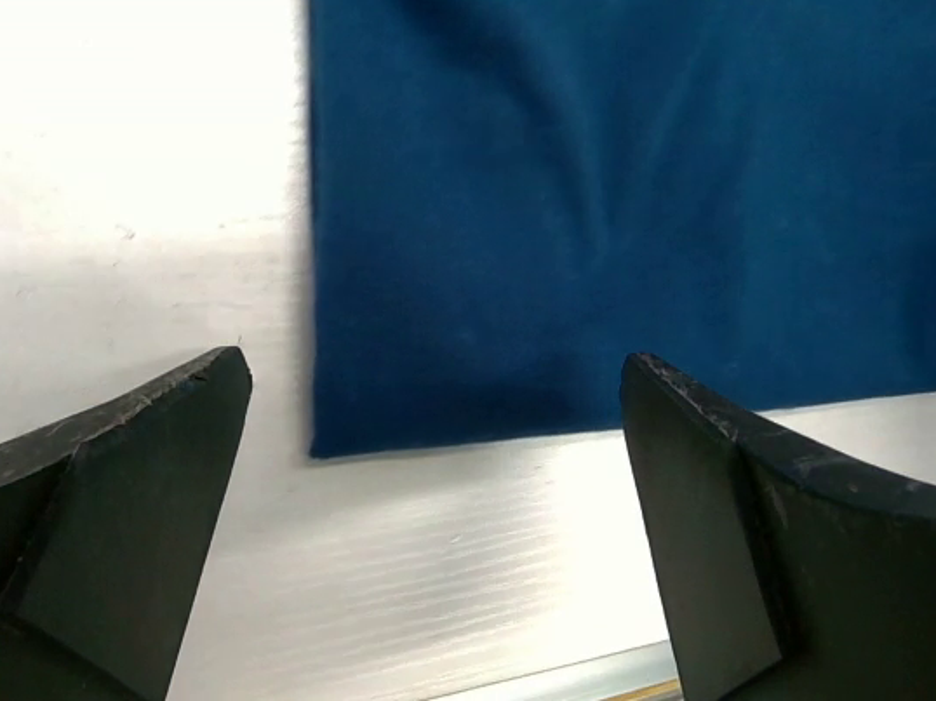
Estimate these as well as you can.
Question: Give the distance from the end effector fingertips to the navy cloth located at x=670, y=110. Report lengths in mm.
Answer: about 99 mm

